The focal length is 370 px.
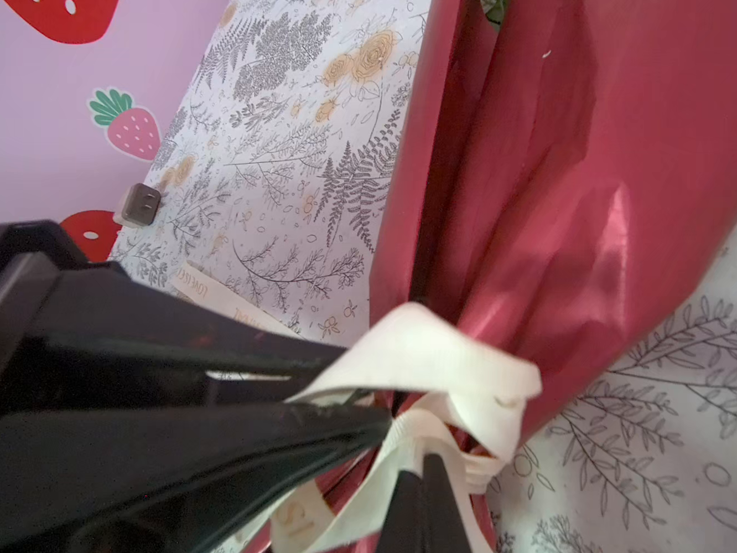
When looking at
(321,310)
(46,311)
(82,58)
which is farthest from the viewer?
(82,58)

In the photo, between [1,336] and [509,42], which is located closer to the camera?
[1,336]

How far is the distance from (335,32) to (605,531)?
380 millimetres

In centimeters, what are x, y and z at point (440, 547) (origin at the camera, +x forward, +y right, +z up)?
(6.5, 1.3, -4.4)

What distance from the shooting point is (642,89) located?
0.315ft

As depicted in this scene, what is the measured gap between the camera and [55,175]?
1.787 ft

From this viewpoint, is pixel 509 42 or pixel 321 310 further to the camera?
pixel 321 310

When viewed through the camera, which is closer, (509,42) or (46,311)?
(46,311)

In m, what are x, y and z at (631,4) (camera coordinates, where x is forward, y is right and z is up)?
(0.103, 0.082, 0.080)

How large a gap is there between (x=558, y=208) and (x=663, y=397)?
76mm

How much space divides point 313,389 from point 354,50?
295 mm

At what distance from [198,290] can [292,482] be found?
28.3cm

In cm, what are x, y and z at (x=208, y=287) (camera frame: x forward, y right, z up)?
(34.5, -13.3, -0.8)

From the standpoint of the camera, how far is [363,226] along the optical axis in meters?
0.24

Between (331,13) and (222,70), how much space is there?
0.645 ft

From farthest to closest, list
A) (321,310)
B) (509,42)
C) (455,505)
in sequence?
(321,310)
(509,42)
(455,505)

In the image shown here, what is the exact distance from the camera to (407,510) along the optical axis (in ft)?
0.25

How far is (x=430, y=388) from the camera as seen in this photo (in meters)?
0.08

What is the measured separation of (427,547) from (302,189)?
264mm

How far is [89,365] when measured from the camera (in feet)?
0.32

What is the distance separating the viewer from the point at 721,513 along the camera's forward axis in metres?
0.10

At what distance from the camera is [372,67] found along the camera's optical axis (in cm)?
28.8

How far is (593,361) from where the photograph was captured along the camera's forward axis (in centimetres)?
10.4
